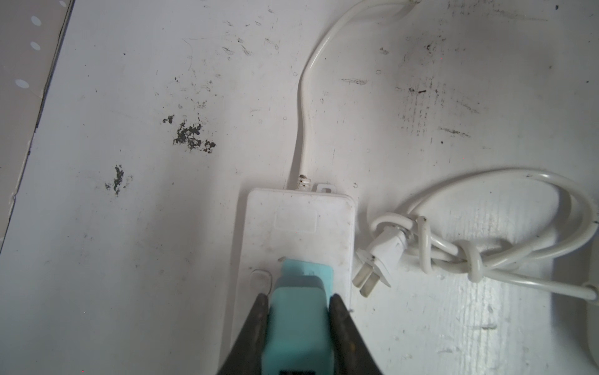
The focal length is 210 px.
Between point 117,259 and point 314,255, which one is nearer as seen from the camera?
point 314,255

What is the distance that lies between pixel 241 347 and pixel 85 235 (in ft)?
0.83

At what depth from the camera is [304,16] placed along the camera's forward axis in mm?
199

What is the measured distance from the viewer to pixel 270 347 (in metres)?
0.07

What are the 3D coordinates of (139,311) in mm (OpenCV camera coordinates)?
(-146, 111, 194)

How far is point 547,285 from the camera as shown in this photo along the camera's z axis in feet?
0.40

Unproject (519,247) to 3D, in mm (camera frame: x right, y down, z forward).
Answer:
(133, 36, 126)

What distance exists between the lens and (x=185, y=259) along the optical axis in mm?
191

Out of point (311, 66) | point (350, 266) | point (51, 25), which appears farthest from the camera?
point (51, 25)

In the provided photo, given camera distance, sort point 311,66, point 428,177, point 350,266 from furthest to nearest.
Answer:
point 311,66 → point 428,177 → point 350,266

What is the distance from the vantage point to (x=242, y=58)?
0.21m

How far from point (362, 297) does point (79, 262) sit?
0.28 m

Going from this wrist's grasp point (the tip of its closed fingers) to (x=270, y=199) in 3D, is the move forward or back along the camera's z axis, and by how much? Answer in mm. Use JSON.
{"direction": "forward", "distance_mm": 56}

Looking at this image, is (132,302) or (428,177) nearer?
(428,177)

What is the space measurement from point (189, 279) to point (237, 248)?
5.2 centimetres

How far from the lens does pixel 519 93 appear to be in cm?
15.4

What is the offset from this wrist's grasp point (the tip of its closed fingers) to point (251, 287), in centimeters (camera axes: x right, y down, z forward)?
(-3.1, 1.6, 5.0)

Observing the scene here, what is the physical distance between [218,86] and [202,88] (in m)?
0.02

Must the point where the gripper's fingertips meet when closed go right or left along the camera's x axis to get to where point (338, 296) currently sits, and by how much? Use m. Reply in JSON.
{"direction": "right", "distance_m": 0.018}

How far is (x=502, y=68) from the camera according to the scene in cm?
15.8

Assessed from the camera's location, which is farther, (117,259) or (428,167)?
(117,259)

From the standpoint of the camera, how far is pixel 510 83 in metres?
0.16

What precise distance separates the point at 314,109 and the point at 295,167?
5.1cm

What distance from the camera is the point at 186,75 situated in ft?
0.72

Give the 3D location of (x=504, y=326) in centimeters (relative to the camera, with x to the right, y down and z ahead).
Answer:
(13.5, 8.8, 13.7)

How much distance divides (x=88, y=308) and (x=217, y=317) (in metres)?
0.14

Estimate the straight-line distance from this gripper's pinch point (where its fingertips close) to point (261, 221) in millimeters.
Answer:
66
